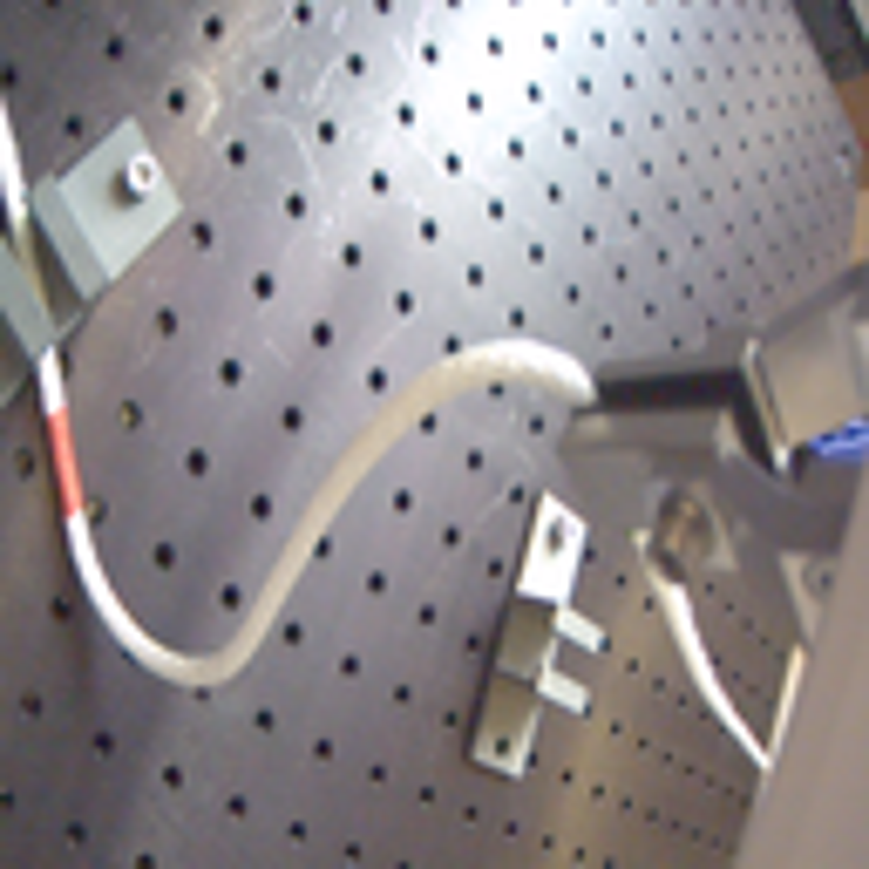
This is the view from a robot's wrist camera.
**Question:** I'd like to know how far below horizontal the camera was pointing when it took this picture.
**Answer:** Approximately 56 degrees.

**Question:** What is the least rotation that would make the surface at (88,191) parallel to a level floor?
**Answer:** Approximately 7 degrees.

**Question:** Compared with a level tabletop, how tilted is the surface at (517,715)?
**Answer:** Approximately 1 degree.

